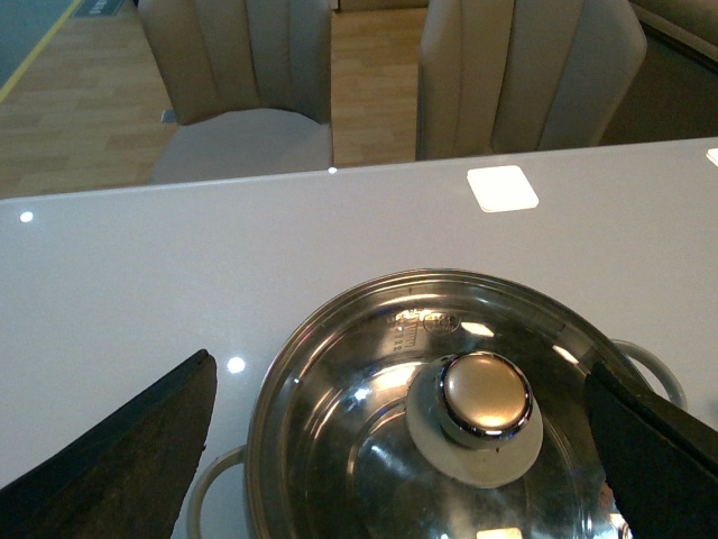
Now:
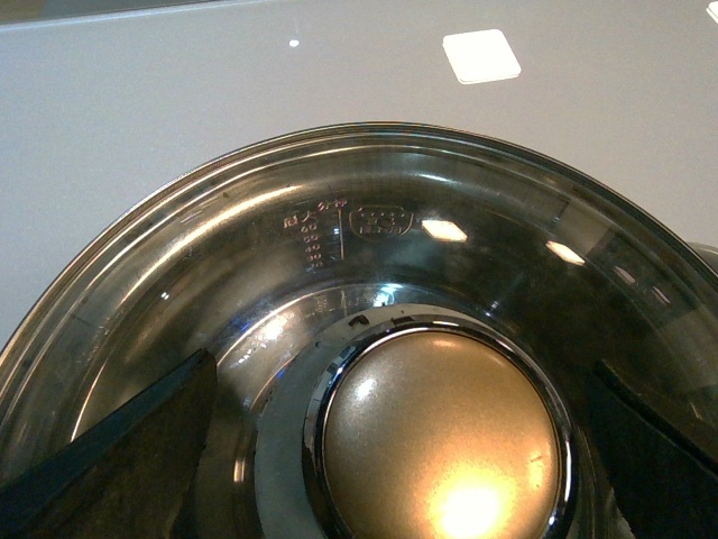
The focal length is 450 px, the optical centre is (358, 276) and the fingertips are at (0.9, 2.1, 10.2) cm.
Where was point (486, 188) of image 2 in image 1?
[502, 305]
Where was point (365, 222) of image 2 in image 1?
[432, 323]
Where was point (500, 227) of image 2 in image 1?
[509, 324]
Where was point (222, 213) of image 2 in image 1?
[359, 313]
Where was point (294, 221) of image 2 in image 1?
[392, 320]
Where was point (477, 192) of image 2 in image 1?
[497, 307]
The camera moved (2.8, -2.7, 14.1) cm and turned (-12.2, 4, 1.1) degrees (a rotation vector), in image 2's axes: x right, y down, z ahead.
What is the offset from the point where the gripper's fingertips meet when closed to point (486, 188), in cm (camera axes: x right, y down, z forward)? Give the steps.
In image 1: (502, 305)
Lens distortion: too large to triangulate
Estimated depth ≈ 17.6 cm
Right of the camera = (x - centre x) × depth / focal length = (486 - 358) × 17.6 / 450 = 5.0 cm
Down from the camera = (y - centre y) × depth / focal length = (188 - 276) × 17.6 / 450 = -3.4 cm
Offset = (right, down, depth) - fingertips = (5.0, -3.4, 17.6) - (0.9, 2.1, 10.2) = (4.1, -5.5, 7.4) cm
Is that point where the fingertips would close? no
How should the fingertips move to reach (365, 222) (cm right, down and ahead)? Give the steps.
In image 1: (432, 323)
Lens distortion: small
Without the rotation = (432, 323) rotated by (12.2, -4, -1.1) degrees = (400, 226)
Parallax in x = 400 - 365 = 35 px
Pixels from centre = 400 - 358 = 42 px
Depth = (focal length × move right - pixels from centre × move ahead) / parallax = (450 × 2.8 - 42 × 14.1) / 35 = (1260 - 592.2) / 35 = 667.8 / 35 = 19.1 cm
Right of the camera = (x - centre x) × depth / focal length = (365 - 358) × 19.1 / 450 = 0.3 cm
Down from the camera = (y - centre y) × depth / focal length = (222 - 276) × 19.1 / 450 = -2.3 cm
Offset = (right, down, depth) - fingertips = (0.3, -2.3, 19.1) - (0.9, 2.1, 10.2) = (-0.6, -4.4, 8.9) cm
Is that point where the fingertips would close? no
